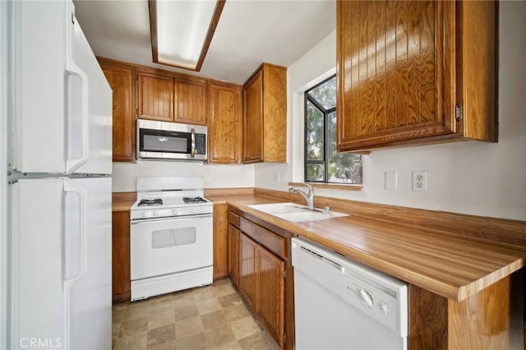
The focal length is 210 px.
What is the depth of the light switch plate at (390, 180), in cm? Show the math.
Edges: (390, 171), (390, 190)
True size ≈ 11.5 cm
Size in the image = 190 − 171 = 19 px
Distance from the camera = focal length × true size / size in the image = 210 × 11.5 / 19 = 127.1 cm
